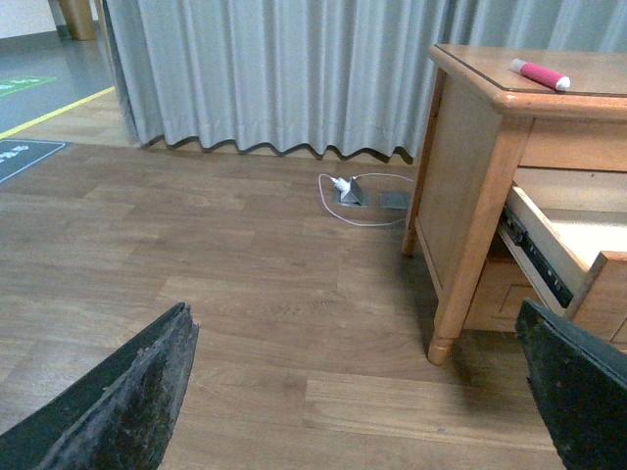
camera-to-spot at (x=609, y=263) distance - 0.337 m.
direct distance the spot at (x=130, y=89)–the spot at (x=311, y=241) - 0.966 m.
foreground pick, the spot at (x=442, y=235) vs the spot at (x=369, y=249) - The spot at (x=442, y=235).
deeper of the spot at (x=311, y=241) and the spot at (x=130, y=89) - The spot at (x=130, y=89).
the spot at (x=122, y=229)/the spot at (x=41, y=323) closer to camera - The spot at (x=41, y=323).
